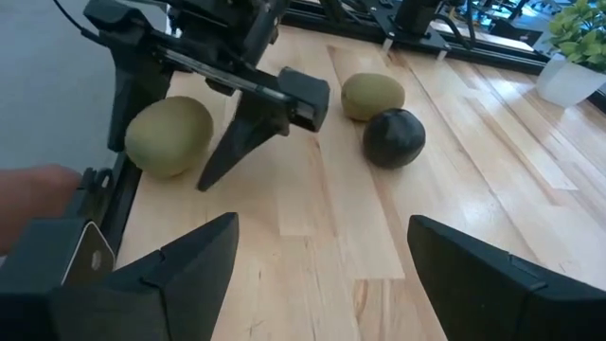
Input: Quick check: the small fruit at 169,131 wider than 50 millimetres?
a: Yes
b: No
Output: a
